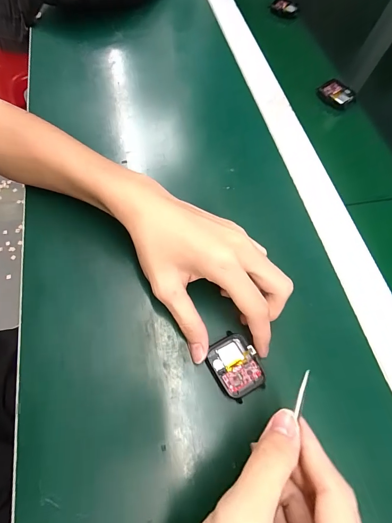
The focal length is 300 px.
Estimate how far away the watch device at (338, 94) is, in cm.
40.2
